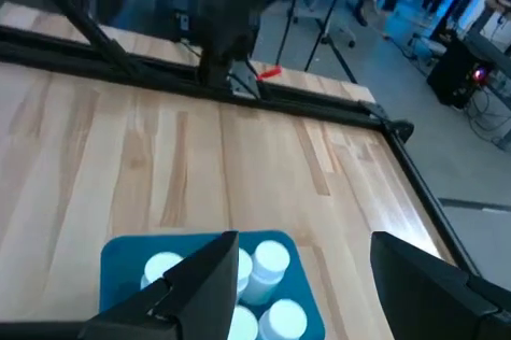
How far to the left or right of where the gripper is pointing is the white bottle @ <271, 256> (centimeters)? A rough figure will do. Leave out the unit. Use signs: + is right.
-2
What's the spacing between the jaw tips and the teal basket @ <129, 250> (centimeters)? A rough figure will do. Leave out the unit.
26
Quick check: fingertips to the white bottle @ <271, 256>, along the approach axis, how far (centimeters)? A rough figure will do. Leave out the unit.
20
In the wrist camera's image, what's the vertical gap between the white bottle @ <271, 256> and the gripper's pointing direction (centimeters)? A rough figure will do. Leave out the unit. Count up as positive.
-12
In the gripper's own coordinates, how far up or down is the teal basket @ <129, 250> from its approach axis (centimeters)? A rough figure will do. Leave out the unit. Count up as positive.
-11
